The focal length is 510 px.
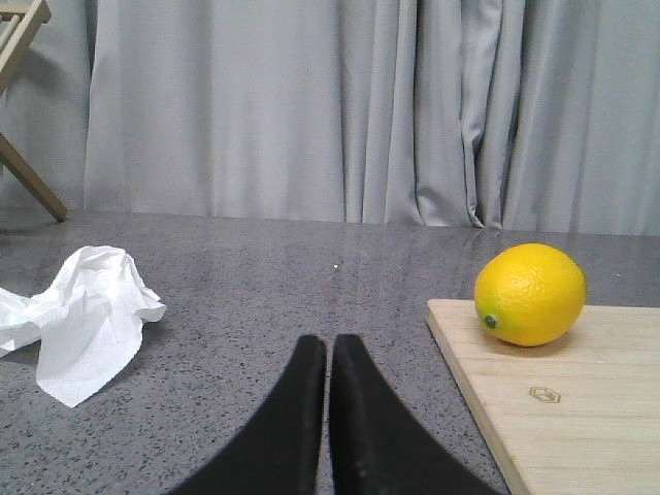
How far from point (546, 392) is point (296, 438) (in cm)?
27.1

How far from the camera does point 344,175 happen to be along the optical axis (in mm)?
751

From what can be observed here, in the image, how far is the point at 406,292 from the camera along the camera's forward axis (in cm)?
49.2

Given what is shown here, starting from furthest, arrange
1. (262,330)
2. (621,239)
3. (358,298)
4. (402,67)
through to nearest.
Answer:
(621,239) → (402,67) → (358,298) → (262,330)

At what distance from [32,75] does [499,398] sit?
27.47 inches

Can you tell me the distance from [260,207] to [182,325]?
0.365 metres

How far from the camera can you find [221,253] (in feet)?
1.913

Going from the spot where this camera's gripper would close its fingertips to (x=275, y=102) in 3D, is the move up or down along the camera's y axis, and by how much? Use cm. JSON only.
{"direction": "up", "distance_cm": 20.7}

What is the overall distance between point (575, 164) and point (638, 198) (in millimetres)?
106

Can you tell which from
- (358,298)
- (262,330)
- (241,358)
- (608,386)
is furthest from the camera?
(358,298)

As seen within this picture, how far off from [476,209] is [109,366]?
1.856 ft

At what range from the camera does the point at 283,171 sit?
0.738 metres

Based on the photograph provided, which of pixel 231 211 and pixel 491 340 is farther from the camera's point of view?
pixel 231 211

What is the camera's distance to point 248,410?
0.301 m

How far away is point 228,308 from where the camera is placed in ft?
1.431

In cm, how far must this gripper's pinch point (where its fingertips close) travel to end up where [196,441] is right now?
19.0

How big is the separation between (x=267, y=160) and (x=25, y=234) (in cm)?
31.7

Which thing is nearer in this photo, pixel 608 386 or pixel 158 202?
pixel 608 386

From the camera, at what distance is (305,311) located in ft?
1.432

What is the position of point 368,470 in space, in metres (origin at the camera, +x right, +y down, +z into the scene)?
(0.005, 0.032, 0.067)

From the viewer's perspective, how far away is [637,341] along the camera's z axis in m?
0.375

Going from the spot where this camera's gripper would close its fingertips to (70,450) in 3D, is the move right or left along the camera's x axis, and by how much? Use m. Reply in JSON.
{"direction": "left", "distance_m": 0.132}

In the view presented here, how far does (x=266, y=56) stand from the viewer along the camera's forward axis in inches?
27.51

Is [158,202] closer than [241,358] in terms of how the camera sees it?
No

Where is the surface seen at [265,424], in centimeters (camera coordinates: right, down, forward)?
(-1.0, 3.0, 7.8)

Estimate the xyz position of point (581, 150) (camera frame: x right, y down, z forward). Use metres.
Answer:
(0.371, -0.114, 0.759)

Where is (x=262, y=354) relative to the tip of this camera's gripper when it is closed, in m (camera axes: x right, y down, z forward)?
(-0.048, 0.058, 0.247)
